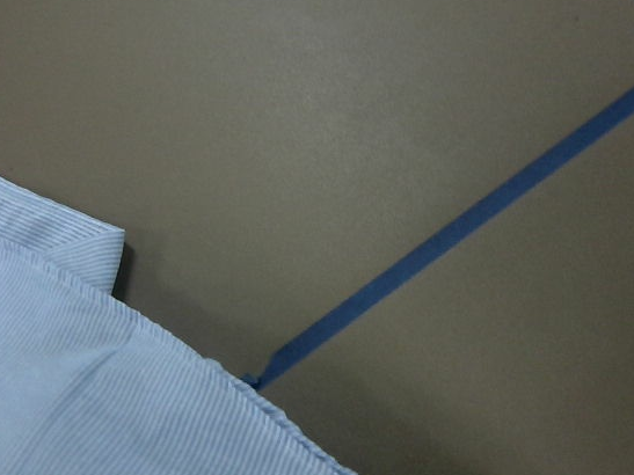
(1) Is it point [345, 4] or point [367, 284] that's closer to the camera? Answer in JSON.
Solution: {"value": "point [367, 284]"}
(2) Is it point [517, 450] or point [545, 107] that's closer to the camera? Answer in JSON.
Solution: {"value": "point [517, 450]"}
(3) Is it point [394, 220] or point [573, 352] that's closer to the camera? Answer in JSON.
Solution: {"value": "point [573, 352]"}
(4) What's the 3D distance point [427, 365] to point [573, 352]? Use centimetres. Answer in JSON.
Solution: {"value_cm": 5.9}
